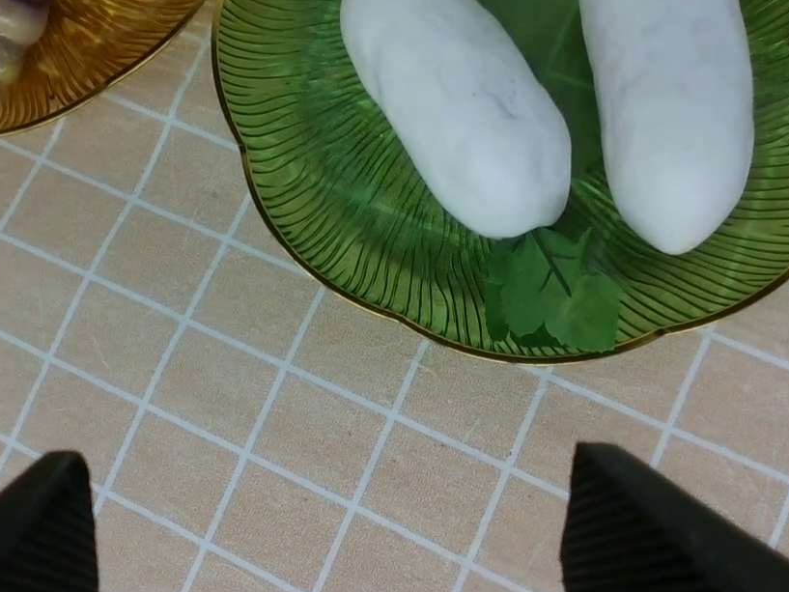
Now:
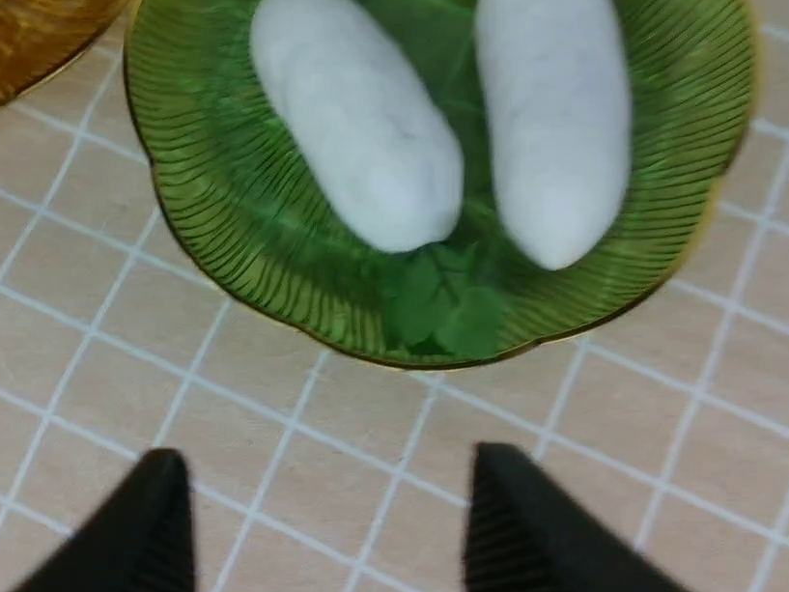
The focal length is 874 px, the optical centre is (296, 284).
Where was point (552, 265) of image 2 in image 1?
[672, 249]
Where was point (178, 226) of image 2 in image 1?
[270, 214]
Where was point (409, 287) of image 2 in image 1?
[516, 274]
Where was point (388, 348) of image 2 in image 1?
[494, 339]
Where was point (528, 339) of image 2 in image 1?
[648, 330]
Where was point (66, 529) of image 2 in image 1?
[161, 521]
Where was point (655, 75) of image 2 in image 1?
[780, 42]
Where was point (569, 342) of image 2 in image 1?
[693, 332]
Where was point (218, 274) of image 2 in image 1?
[313, 263]
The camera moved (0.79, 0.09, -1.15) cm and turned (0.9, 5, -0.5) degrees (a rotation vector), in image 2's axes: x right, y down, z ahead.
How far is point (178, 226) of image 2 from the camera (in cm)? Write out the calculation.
Same point in image 1: (270, 214)
Lens distortion: small
Without the rotation = (270, 214) rotated by (-0.9, -5, 0.5) degrees = (194, 227)
Parallax in x = 194 - 178 = 16 px
Pixels from centre = 194 - 296 = -102 px
Depth = (focal length × move right - pixels from centre × move ahead) / parallax = (874 × 0.79 - (-102) × (-1.15)) / 16 = (690.46 - 117.3) / 16 = 573.16 / 16 = 35.8 cm
